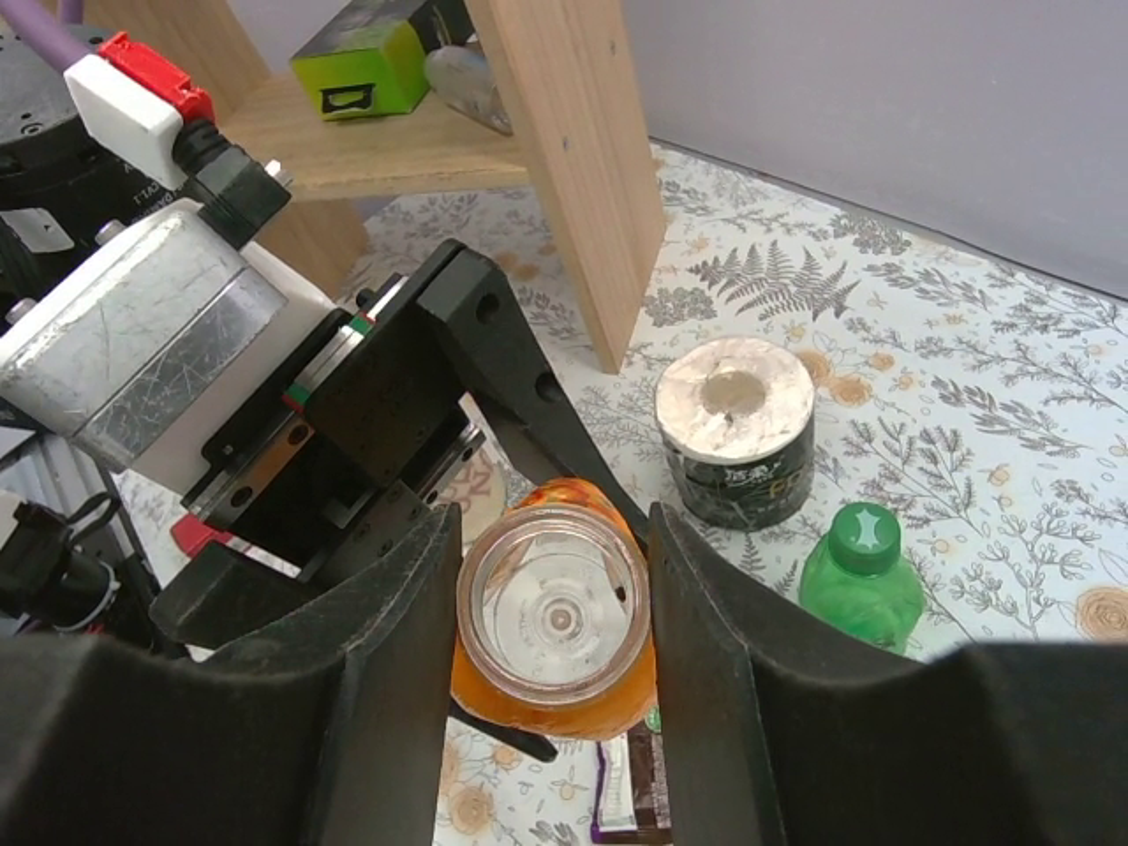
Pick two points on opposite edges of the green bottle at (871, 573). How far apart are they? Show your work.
Actual span ~ 6.0 cm
Edge pixels: (817, 546), (925, 600)
Span in pixels = sqrt((925 - 817)**2 + (600 - 546)**2) = 121 px
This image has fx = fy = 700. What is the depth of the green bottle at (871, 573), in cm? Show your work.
Distance from the camera = focal length * actual span / span in pixels = 700 * 6.0 / 121 = 34.7 cm
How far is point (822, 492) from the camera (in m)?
0.499
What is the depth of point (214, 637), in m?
0.156
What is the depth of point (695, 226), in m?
0.708
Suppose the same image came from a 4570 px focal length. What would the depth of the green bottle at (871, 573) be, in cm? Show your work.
Distance from the camera = focal length * actual span / span in pixels = 4570 * 6.0 / 121 = 226.6 cm
